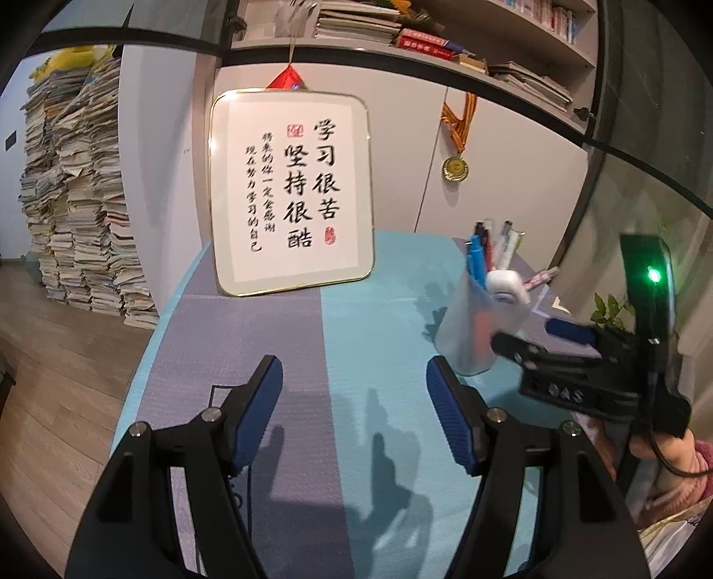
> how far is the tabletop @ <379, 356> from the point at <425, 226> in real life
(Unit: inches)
20 inches.
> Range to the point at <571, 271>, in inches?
30 inches.
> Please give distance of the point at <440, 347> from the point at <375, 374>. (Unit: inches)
3 inches.
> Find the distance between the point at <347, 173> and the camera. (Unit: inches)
12 inches.
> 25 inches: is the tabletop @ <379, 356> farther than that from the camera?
No.
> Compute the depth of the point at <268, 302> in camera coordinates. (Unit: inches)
11 inches.
